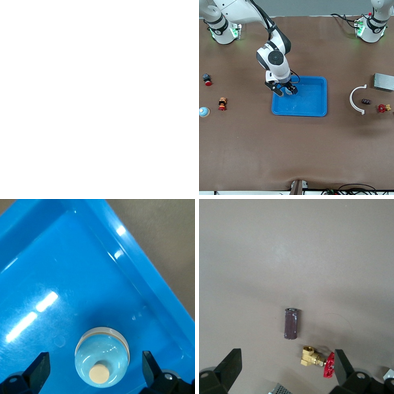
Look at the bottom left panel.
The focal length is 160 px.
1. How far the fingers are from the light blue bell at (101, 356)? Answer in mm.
The fingertips are 9 mm from the light blue bell at (101, 356).
